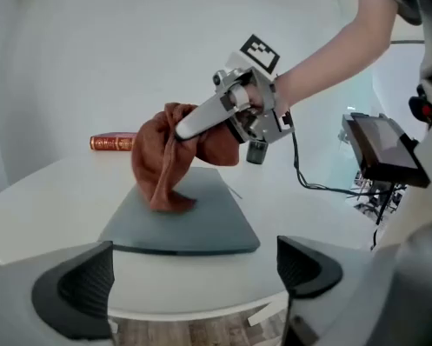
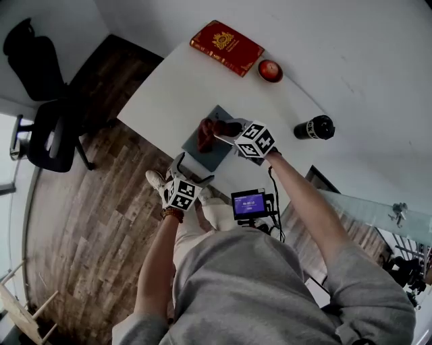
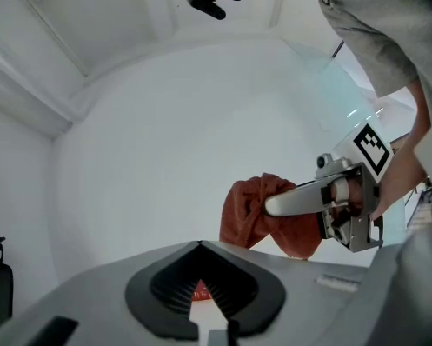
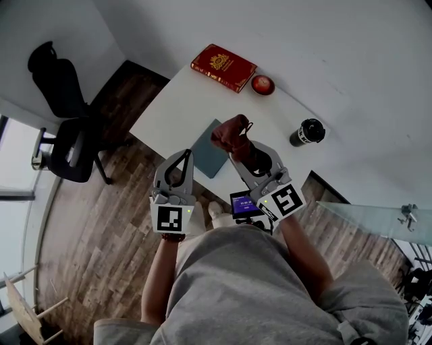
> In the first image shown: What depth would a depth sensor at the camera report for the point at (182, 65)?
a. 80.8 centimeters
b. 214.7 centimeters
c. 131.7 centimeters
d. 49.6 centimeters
d. 49.6 centimeters
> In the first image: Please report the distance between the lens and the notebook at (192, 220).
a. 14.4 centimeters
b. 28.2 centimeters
a. 14.4 centimeters
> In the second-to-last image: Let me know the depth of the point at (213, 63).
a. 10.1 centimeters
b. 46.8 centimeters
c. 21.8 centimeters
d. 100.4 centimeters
d. 100.4 centimeters
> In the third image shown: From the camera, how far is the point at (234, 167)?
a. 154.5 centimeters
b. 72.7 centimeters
b. 72.7 centimeters
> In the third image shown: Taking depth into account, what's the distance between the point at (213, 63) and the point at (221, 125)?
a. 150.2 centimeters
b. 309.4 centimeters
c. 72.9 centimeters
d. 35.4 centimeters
c. 72.9 centimeters
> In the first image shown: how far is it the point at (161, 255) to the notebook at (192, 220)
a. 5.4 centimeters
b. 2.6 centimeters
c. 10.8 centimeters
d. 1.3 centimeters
a. 5.4 centimeters
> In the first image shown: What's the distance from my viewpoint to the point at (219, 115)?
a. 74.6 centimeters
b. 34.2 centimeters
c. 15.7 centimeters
c. 15.7 centimeters
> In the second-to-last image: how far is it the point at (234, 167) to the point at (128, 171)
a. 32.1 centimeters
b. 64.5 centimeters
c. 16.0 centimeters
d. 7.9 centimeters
b. 64.5 centimeters
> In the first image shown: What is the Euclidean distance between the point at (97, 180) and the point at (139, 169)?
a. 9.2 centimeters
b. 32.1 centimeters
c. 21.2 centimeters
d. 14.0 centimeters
d. 14.0 centimeters
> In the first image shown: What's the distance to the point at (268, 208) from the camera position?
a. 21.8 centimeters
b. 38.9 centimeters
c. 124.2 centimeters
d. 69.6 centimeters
a. 21.8 centimeters
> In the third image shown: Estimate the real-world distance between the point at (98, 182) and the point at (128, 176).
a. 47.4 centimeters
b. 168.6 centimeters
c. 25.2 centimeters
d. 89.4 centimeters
c. 25.2 centimeters
